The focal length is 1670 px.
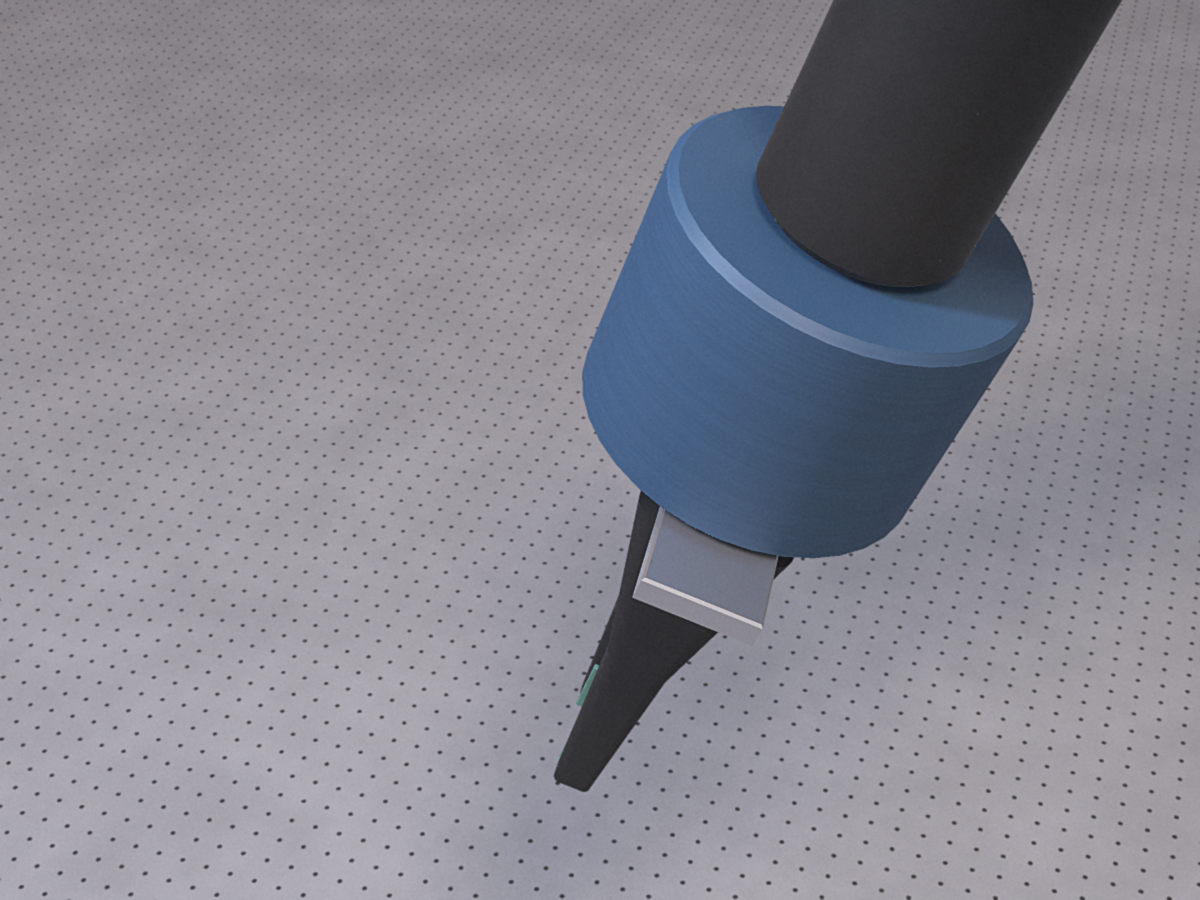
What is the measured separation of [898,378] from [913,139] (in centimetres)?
4.0

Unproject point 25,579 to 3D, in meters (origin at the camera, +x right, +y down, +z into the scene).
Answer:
(-0.344, 0.078, 1.003)

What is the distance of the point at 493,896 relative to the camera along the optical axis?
0.818 metres

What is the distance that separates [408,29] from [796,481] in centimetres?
141.9

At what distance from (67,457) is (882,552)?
20.87 inches

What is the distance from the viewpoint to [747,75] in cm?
155.2

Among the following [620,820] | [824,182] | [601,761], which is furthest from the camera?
[620,820]

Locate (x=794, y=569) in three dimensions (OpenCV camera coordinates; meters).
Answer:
(0.117, 0.072, 1.007)

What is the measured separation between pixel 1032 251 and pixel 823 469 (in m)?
1.058

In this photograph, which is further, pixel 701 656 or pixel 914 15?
pixel 701 656

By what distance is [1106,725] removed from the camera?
2.973 ft

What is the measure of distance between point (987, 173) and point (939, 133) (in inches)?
0.51

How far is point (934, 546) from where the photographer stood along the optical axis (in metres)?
1.024

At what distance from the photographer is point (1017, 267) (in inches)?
12.14

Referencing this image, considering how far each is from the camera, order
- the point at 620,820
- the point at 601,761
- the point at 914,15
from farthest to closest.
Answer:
the point at 620,820 > the point at 601,761 > the point at 914,15

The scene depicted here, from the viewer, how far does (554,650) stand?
0.953m

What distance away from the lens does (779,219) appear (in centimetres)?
28.8

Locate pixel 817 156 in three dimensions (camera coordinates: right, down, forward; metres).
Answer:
(0.036, -0.049, 0.278)

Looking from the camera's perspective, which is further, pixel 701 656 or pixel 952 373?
pixel 701 656

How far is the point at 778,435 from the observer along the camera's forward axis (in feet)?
0.957

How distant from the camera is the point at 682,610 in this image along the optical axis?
0.303m

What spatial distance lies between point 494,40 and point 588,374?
1349mm
